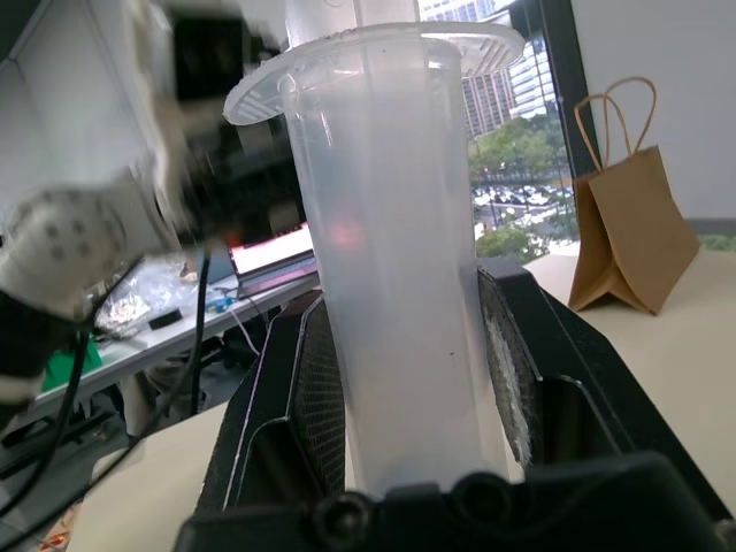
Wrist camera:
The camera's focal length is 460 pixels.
<question>The spot at [480, 461] — depth?
[A] 2.2 centimetres
[B] 9.6 centimetres
[C] 5.9 centimetres
[D] 3.6 centimetres</question>
<answer>B</answer>
<question>Looking at this photo, what's the depth of the spot at [429, 466]?
[A] 1.6 centimetres
[B] 2.9 centimetres
[C] 9.3 centimetres
[D] 5.2 centimetres</question>
<answer>C</answer>
<question>How much distance lies between the spot at [147, 177] and the spot at [263, 74], point to point?
[A] 17.7 centimetres
[B] 36.0 centimetres
[C] 73.2 centimetres</question>
<answer>A</answer>
<question>the spot at [519, 446] or the spot at [147, 177] nearer to camera
[A] the spot at [519, 446]
[B] the spot at [147, 177]</question>
<answer>A</answer>
<question>At what distance from the camera does the spot at [396, 442] appear?
[A] 5.6 centimetres
[B] 9.3 centimetres</question>
<answer>B</answer>
